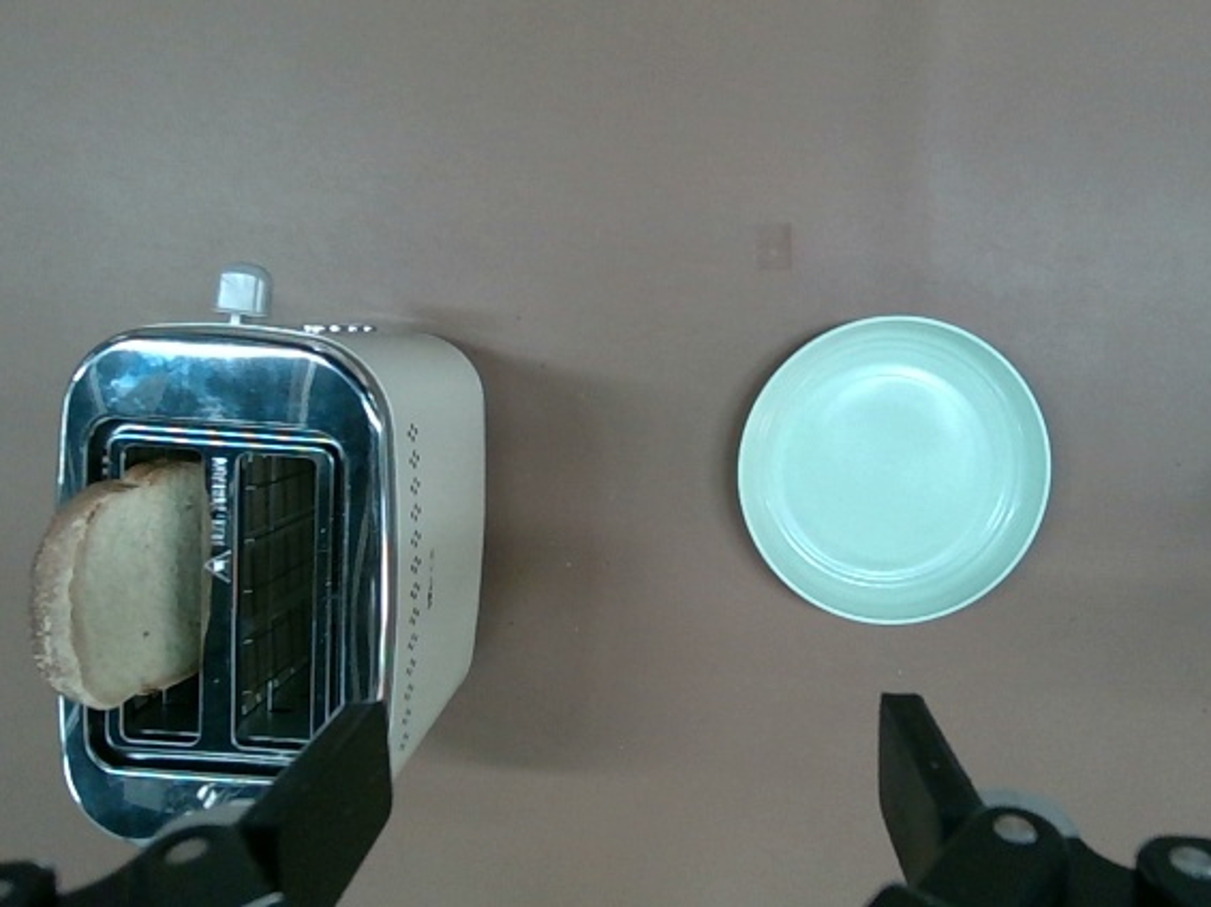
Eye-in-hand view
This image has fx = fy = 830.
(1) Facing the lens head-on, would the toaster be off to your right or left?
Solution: right
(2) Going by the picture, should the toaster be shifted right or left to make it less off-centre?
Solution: right
